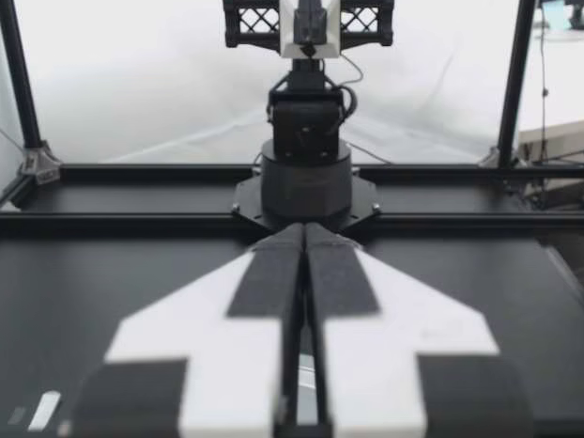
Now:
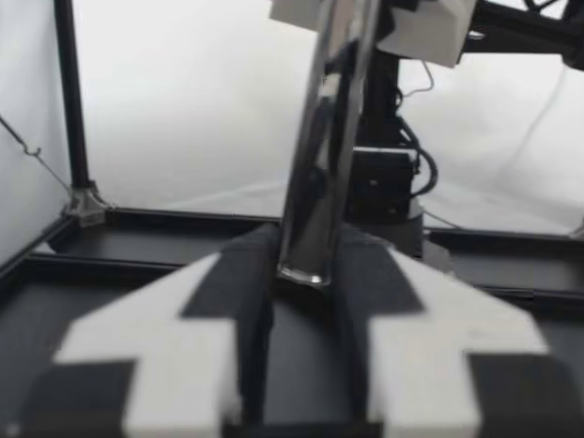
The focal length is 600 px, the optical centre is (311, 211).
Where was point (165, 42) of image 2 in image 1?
[101, 4]
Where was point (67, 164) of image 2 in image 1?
[18, 127]
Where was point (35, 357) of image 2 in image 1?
[21, 303]
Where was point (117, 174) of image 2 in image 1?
[66, 132]
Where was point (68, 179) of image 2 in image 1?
[21, 141]
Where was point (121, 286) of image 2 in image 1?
[87, 236]
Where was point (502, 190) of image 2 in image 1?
[422, 126]
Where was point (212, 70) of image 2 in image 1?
[149, 29]
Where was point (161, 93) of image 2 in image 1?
[101, 53]
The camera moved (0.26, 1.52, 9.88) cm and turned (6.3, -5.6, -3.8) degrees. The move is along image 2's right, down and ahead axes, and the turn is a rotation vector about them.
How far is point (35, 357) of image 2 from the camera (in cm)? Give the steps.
Same point in image 1: (21, 303)
Lens distortion: small
With the camera's turn undone = (21, 303) rotated by (-6.3, 5.6, 3.8) degrees = (78, 349)
Disparity in x = 78 - 35 = 43 px
Pixels from centre = 78 - 311 = -233 px
Depth = (focal length * move right - pixels from centre * move ahead) / disparity = (600 * 0.26 - (-233) * 9.88) / 43 = (156 - (-2302.04)) / 43 = 2458.04 / 43 = 57.2 cm
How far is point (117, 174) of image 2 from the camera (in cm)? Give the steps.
Same point in image 1: (66, 132)
Lens distortion: small
With the camera's turn undone = (66, 132) rotated by (-6.3, 5.6, 3.8) degrees = (137, 187)
Disparity in x = 137 - 117 = 20 px
Pixels from centre = 137 - 311 = -174 px
Depth = (focal length * move right - pixels from centre * move ahead) / disparity = (600 * 0.26 - (-174) * 9.88) / 20 = (156 - (-1719.12)) / 20 = 1875.12 / 20 = 93.8 cm
